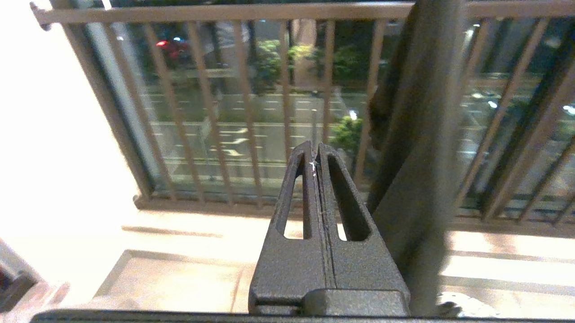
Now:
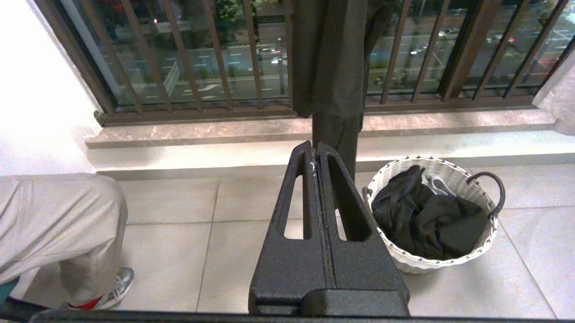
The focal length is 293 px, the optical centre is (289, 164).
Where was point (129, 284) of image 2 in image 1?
out of view
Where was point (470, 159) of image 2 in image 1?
[513, 283]
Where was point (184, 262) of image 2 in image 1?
out of view
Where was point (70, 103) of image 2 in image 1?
[113, 189]
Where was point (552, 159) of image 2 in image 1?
out of view
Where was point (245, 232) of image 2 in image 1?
out of view
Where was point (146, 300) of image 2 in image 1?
out of view
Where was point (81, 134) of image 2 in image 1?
[118, 215]
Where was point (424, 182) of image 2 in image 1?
out of view
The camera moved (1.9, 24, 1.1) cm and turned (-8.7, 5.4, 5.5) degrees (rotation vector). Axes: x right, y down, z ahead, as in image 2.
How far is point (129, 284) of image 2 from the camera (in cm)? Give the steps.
Match in image 1: out of view, so can't triangulate
Estimated depth ≈ 102.5 cm
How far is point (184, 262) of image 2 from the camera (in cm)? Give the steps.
Match in image 1: out of view, so can't triangulate
Estimated depth ≈ 111.4 cm
